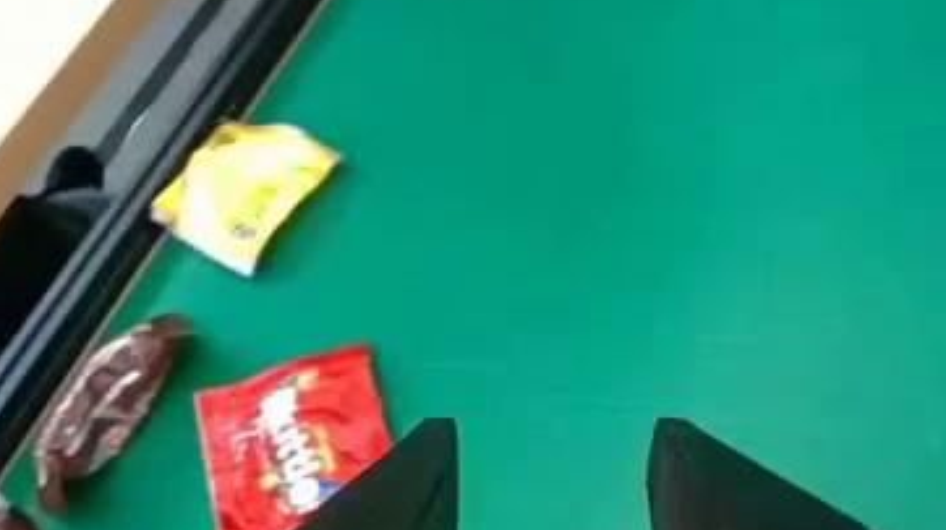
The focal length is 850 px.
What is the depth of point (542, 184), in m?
0.352
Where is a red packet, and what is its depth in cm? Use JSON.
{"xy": [293, 439], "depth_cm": 31.4}
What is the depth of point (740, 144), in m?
0.333
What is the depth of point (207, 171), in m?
0.393
